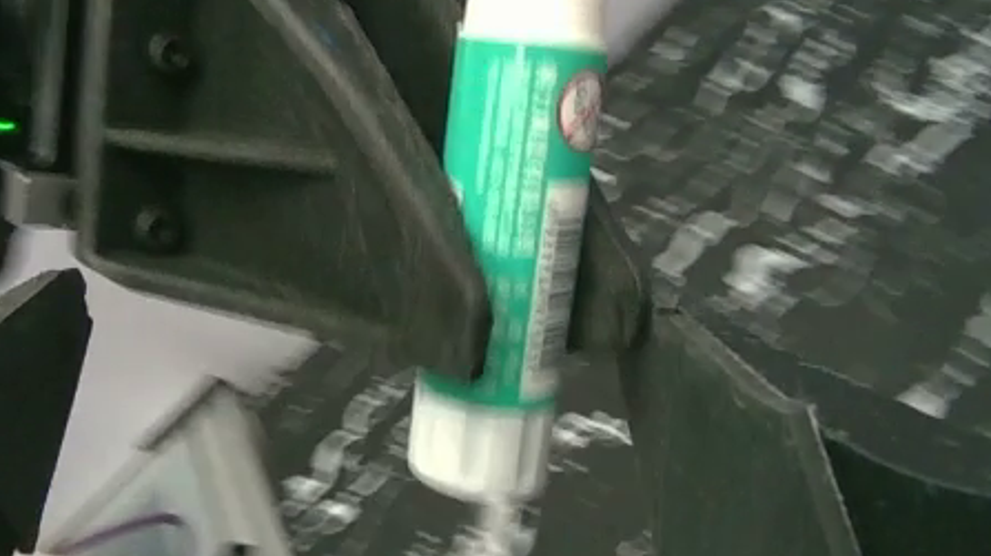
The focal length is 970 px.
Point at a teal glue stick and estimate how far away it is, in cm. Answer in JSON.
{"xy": [528, 54], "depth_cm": 11.6}
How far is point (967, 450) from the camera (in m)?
0.08
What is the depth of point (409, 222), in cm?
12.0
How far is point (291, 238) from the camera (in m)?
0.14
